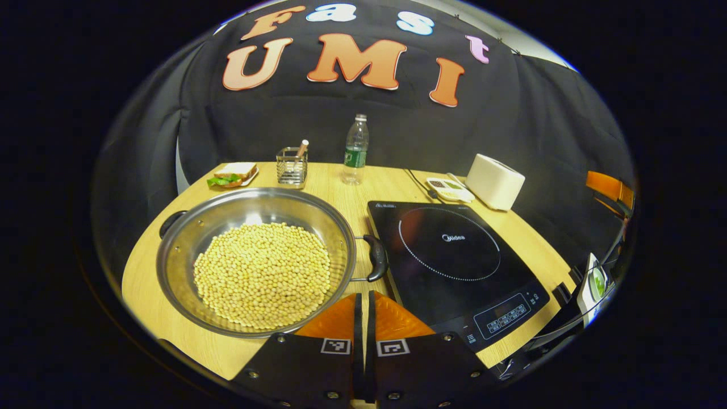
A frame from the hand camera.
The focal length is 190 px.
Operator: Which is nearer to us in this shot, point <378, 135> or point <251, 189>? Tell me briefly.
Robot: Comparing point <378, 135> with point <251, 189>, the nearer to the camera is point <251, 189>.
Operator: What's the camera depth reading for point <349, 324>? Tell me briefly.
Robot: From where the picture was taken, point <349, 324> is about 88 millimeters away.
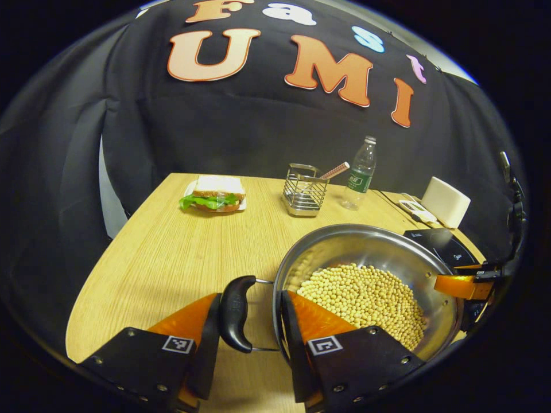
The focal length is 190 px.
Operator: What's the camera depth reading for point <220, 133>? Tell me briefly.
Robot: From where the picture was taken, point <220, 133> is about 592 millimeters away.
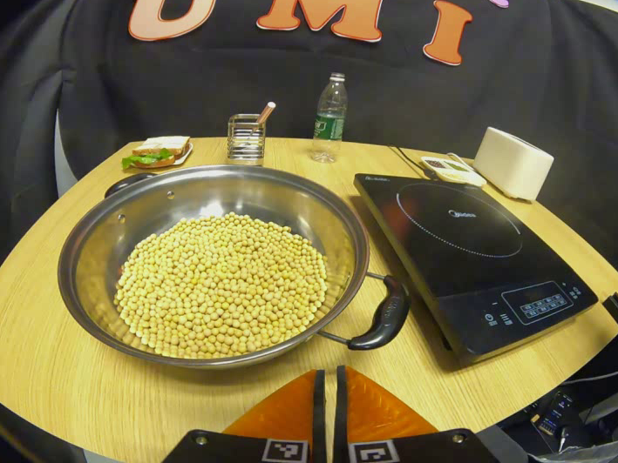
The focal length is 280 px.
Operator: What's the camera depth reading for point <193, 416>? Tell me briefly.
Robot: From where the picture was taken, point <193, 416> is about 149 millimeters away.
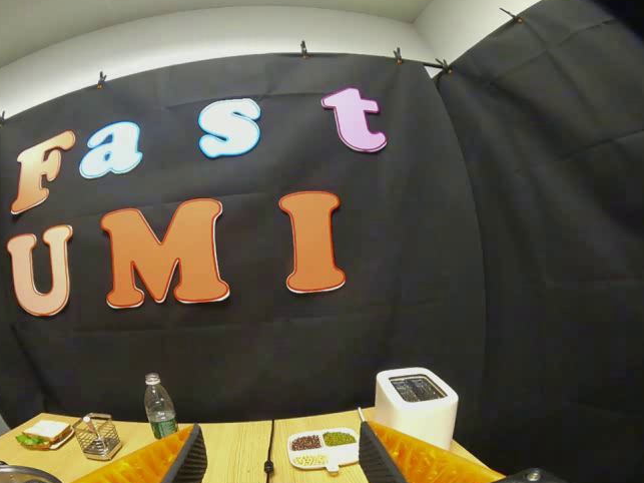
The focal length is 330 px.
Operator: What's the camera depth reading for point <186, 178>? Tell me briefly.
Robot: From where the picture was taken, point <186, 178> is about 877 millimeters away.
